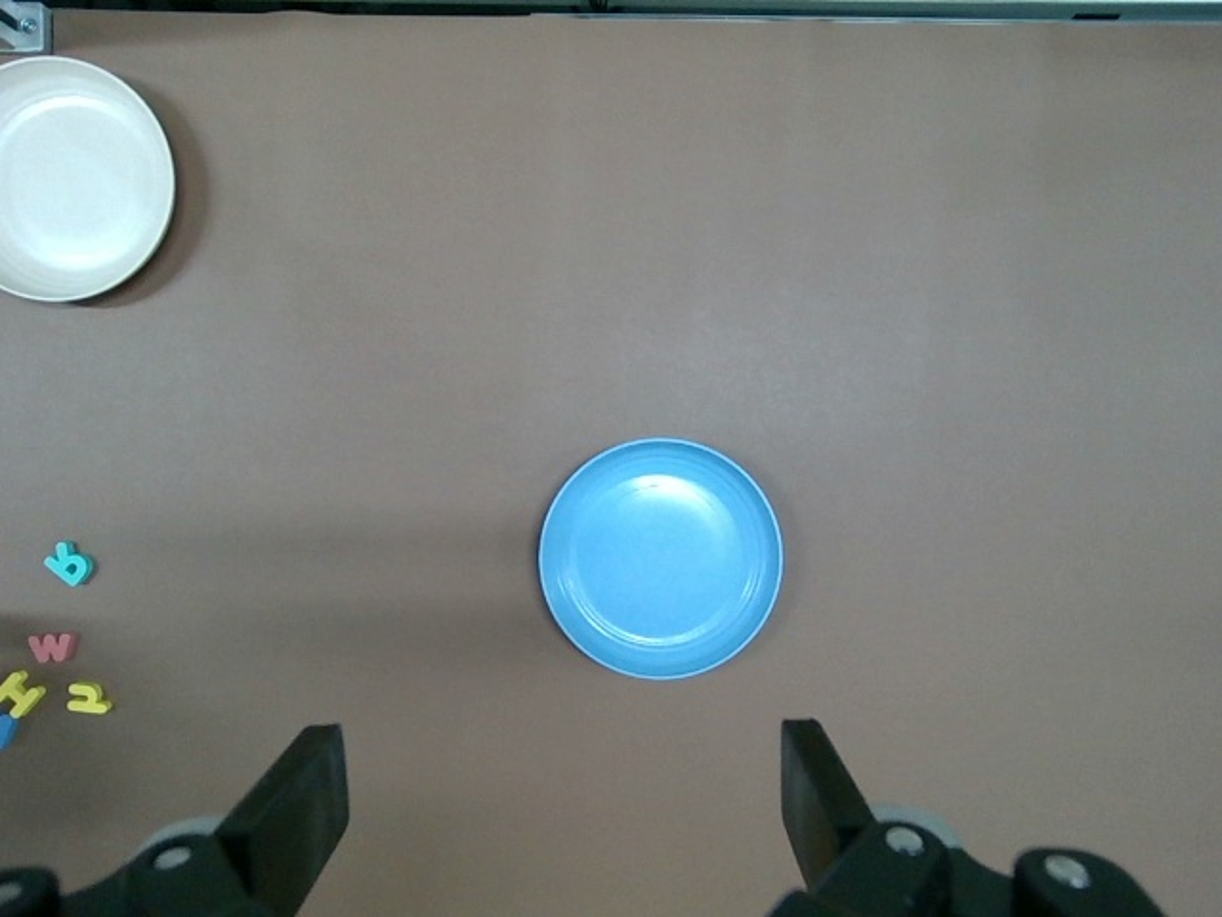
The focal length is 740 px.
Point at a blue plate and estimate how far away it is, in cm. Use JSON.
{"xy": [659, 545], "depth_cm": 61.7}
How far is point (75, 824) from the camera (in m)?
0.64
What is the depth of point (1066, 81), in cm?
60.4
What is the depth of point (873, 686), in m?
0.62
